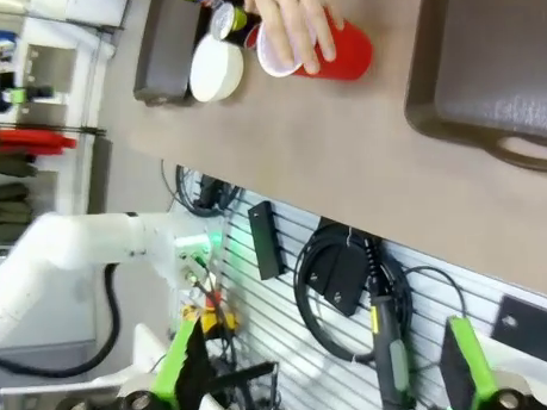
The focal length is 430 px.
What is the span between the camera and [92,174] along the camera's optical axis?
412.2 cm

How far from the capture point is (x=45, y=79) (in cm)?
348.0

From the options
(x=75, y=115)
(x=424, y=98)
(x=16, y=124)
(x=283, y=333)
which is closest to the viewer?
(x=424, y=98)

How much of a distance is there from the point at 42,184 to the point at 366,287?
4005 millimetres

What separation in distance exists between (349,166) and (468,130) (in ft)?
0.532

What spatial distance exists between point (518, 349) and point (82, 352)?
5079 millimetres

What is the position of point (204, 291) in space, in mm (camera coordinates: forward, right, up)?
(950, -157, -192)

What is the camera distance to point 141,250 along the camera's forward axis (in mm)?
919

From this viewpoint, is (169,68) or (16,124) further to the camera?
(16,124)

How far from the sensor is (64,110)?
3.723 meters

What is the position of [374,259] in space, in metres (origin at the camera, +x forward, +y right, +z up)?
(0.629, 0.150, -0.081)

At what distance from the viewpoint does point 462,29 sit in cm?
38.7

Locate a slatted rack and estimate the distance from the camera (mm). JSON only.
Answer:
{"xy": [311, 397], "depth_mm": 762}

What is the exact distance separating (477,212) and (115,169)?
11.973 ft

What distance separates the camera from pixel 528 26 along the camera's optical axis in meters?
0.332

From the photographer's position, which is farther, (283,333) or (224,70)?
(283,333)

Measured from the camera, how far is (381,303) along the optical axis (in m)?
0.589

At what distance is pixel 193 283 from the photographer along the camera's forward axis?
978mm

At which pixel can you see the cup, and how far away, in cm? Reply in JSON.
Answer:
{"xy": [337, 49], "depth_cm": 43.9}
